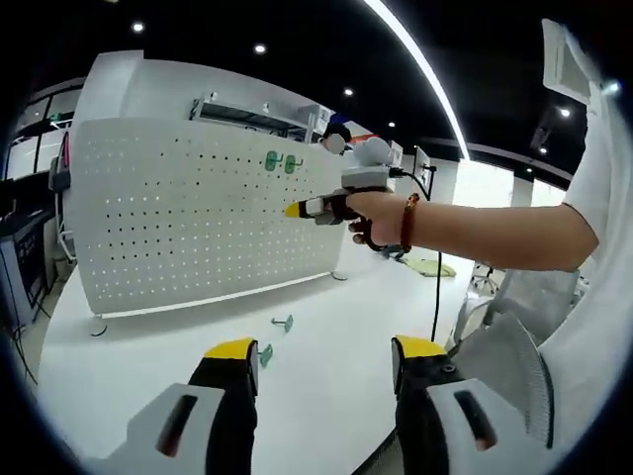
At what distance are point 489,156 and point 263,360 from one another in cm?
605.1

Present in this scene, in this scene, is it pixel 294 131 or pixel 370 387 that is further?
pixel 294 131

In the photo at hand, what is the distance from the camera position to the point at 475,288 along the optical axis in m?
2.693

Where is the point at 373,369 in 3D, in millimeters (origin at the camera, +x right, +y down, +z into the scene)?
(90, 220, 306)

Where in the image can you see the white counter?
(148, 386)

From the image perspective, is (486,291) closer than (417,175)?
No

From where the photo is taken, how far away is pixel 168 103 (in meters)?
1.596

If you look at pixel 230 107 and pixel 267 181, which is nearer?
pixel 267 181

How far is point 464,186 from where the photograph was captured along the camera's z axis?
4.472 meters

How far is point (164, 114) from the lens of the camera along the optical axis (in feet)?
5.340

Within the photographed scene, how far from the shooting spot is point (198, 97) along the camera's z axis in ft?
6.049

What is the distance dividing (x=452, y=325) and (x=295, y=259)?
0.474 m

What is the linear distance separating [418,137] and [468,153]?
1354mm

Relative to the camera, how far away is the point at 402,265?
0.889 metres

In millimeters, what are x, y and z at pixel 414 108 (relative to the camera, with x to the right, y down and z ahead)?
(1814, -2597, 3147)

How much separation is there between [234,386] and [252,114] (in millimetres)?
2690

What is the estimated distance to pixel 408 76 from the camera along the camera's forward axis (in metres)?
2.151

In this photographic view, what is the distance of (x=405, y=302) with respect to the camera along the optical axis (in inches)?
22.04
